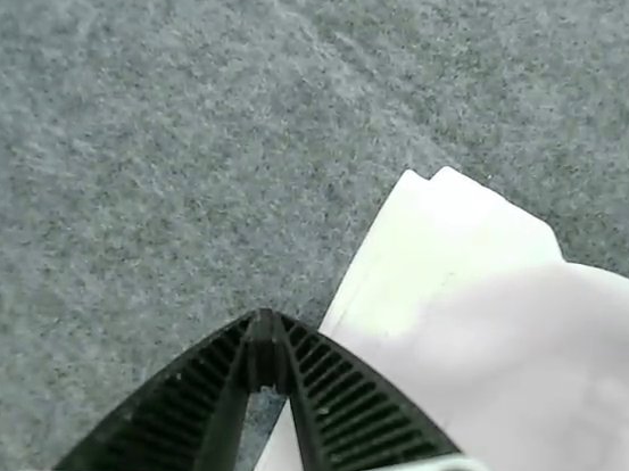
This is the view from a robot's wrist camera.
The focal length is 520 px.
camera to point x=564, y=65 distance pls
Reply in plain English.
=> The depth of point x=564, y=65 is 0.160 metres.
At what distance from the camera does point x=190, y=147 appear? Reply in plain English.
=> In this image, the depth of point x=190, y=147 is roughly 0.150 metres.
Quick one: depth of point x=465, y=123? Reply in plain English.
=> The range from the camera to point x=465, y=123 is 0.155 metres.
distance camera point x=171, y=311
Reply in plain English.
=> In camera coordinates, point x=171, y=311 has a depth of 0.142 metres.
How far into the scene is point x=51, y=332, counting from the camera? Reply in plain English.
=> The distance between the lens and point x=51, y=332 is 0.140 metres.
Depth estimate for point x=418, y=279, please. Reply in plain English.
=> The distance from the camera to point x=418, y=279 comes out to 0.136 metres.
